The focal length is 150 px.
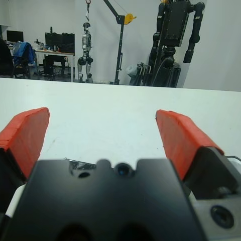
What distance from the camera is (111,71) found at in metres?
2.733

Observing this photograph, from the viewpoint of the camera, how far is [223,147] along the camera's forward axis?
0.936ft

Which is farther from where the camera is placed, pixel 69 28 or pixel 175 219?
pixel 69 28

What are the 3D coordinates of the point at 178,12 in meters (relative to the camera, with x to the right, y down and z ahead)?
(0.586, -1.092, 1.627)

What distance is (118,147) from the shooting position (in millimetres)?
236

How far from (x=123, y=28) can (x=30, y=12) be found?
1961 millimetres

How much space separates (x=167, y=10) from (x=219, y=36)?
1.537 m

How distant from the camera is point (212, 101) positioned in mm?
580

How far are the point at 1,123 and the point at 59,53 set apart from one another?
270.9 cm

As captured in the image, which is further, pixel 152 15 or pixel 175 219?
pixel 152 15

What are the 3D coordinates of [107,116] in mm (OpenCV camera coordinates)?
(-29, -10, 339)

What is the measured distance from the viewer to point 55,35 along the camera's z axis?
2.665 m

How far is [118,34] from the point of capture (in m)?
2.543

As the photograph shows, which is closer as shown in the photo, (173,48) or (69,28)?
(173,48)

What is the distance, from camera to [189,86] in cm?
293.8

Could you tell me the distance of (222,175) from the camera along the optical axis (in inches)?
2.79

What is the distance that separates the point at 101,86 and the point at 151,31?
8.129 ft

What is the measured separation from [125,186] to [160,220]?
1.4 centimetres

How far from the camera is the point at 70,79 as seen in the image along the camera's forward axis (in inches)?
117.06

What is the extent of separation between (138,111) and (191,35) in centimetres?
189.2

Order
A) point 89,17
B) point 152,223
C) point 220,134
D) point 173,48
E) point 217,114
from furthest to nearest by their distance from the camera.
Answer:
point 89,17 → point 173,48 → point 217,114 → point 220,134 → point 152,223

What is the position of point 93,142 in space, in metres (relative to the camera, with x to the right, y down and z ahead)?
(-0.042, 0.035, 0.238)

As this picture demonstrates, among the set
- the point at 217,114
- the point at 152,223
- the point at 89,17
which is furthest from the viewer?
the point at 89,17
